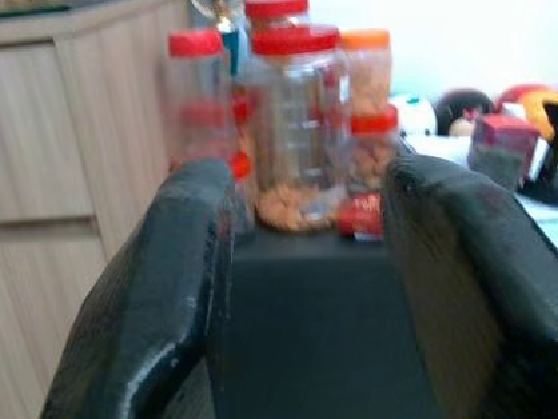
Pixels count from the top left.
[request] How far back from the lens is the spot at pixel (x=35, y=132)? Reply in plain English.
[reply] 44.9 cm, roughly.
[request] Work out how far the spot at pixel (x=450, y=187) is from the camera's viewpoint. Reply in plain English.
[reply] 7.6 cm from the camera.
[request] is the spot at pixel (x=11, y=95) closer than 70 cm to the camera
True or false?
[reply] True
